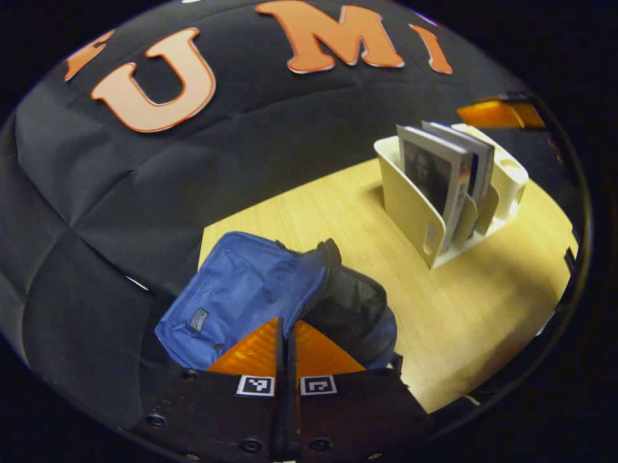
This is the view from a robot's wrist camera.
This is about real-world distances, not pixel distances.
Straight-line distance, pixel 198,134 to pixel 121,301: 24.4 inches.
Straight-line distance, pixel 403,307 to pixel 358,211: 12.1 inches.
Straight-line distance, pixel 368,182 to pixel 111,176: 31.2 inches.
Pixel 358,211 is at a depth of 21.9 inches.
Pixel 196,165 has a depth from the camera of 19.9 inches.
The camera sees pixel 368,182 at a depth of 24.4 inches.
